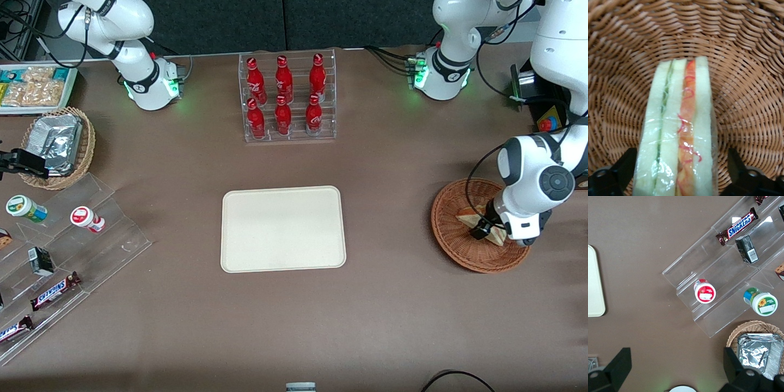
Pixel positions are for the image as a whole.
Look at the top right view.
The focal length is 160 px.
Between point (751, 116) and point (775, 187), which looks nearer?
point (775, 187)

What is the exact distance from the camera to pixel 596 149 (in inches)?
7.68

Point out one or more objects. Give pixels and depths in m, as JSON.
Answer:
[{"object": "sandwich", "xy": [680, 122], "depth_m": 0.110}]

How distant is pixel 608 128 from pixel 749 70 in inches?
6.85

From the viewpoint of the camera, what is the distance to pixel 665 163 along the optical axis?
9.8 centimetres

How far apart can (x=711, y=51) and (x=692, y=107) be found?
0.074 metres

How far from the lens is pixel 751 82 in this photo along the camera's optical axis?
0.160 m

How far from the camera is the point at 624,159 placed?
12.8 centimetres

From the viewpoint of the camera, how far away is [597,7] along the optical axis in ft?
0.423

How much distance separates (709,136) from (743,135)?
0.084 metres

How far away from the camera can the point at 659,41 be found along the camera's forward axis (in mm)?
169

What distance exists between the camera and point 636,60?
0.176m

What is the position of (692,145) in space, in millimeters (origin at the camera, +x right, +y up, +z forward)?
(4, -31, 102)

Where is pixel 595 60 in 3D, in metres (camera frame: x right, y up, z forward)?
(-0.089, 0.037, 0.162)

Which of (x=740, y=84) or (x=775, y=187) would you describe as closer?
(x=775, y=187)

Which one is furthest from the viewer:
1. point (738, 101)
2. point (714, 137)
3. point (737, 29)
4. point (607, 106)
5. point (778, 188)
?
point (607, 106)

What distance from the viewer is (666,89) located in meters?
0.129

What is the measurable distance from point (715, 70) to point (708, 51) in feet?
0.066
